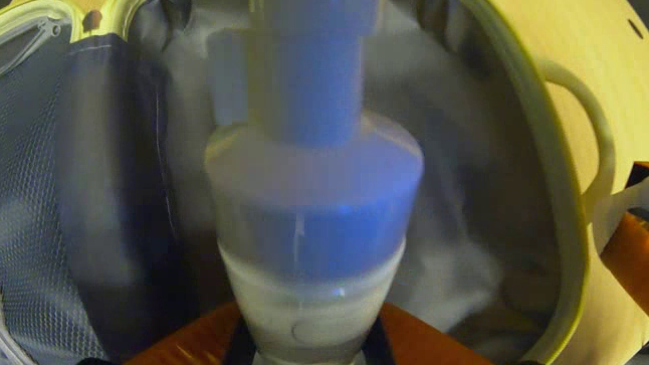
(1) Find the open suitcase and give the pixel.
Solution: [554, 205]
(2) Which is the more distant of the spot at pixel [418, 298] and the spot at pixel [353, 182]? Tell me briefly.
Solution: The spot at pixel [418, 298], by depth.
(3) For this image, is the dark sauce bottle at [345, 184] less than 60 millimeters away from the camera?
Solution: The camera can't see the dark sauce bottle from here.
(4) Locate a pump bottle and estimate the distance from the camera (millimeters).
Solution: [312, 205], 59 millimeters
